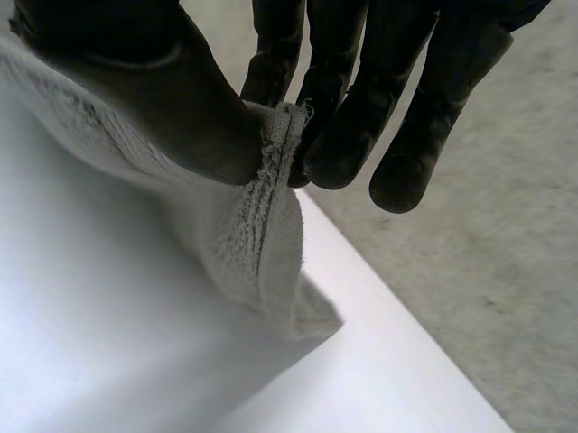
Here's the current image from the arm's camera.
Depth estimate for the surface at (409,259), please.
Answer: 59.9 cm from the camera.
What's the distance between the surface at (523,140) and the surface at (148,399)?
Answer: I'd say 55.3 cm.
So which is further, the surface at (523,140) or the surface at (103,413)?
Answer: The surface at (523,140) sits farther back.
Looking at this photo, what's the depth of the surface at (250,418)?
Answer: Looks like 28.1 cm.
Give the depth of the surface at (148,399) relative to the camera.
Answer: The surface at (148,399) sits about 24.9 cm away.
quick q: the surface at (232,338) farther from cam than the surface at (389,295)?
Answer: Nope.
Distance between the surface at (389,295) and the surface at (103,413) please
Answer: Approximately 47.7 cm.
